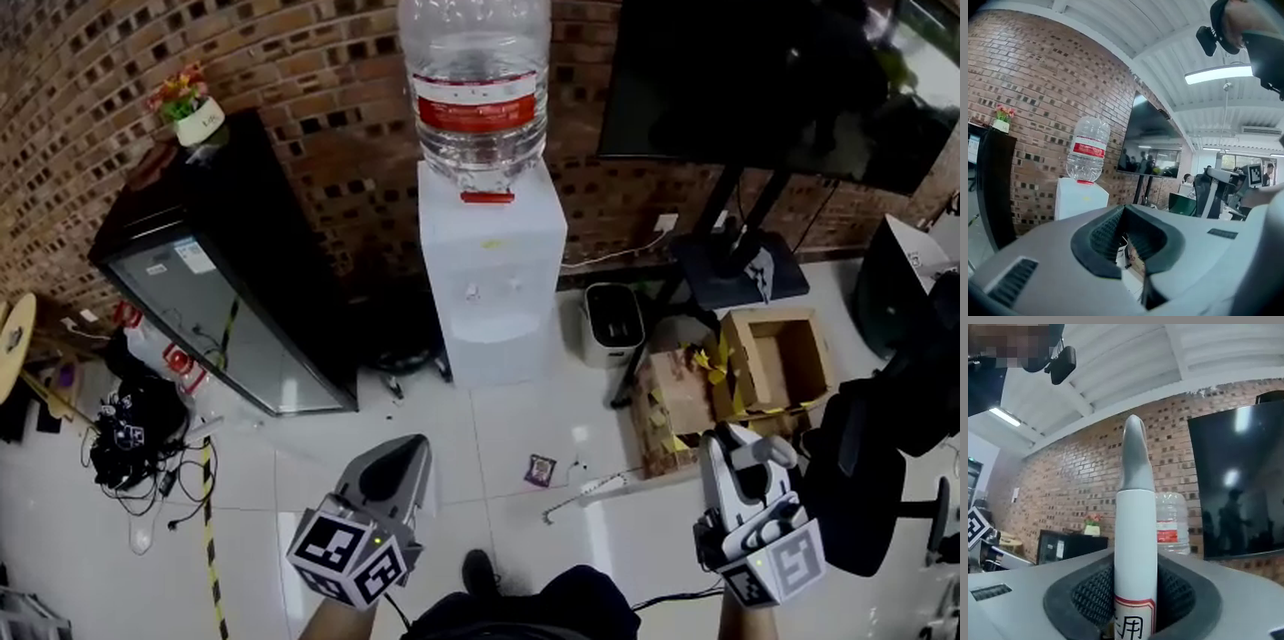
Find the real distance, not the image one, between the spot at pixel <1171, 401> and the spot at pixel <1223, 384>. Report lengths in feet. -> About 2.0ft.
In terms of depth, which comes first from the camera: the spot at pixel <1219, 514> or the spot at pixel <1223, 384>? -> I'd say the spot at pixel <1219, 514>.
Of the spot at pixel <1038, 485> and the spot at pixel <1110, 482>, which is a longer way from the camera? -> The spot at pixel <1038, 485> is more distant.
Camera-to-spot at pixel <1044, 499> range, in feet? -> I'd say 6.3ft.
